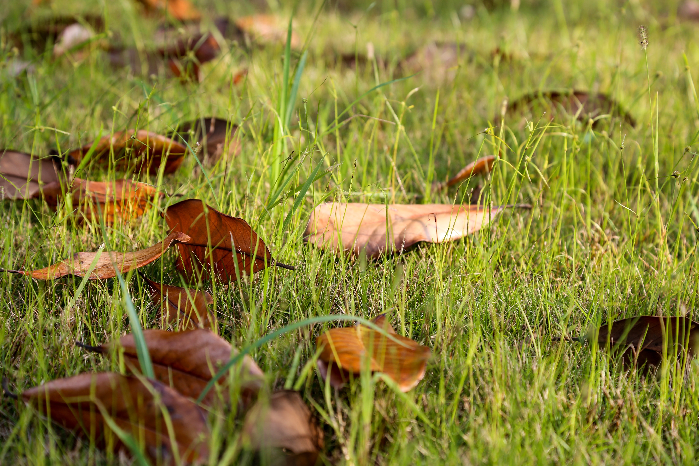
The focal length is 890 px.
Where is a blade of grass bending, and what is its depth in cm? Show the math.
Location: (289, 330)
Edges: (196, 399), (374, 323)
Apparent size = √((374 − 196)² + (399 − 323)²) = 194 px
Real size ≈ 10.5 cm
Depth = focal length × real size / apparent size = 890 × 10.5 / 194 = 48.2 cm
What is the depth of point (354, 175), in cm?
71.5
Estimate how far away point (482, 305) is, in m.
0.575
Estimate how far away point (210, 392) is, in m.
0.491
